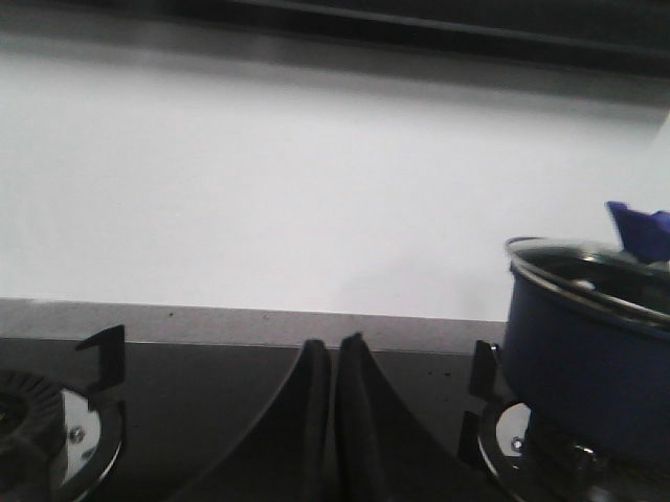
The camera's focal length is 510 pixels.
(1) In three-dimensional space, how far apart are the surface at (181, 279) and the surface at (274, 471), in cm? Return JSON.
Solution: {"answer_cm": 53.2}
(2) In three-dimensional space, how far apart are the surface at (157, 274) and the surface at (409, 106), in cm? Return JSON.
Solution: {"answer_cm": 33.0}
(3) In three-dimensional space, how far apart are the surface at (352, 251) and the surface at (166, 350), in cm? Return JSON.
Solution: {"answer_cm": 22.4}
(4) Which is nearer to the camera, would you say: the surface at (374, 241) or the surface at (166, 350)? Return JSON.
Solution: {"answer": "surface at (166, 350)"}
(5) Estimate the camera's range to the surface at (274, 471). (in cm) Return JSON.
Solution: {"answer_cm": 6.6}
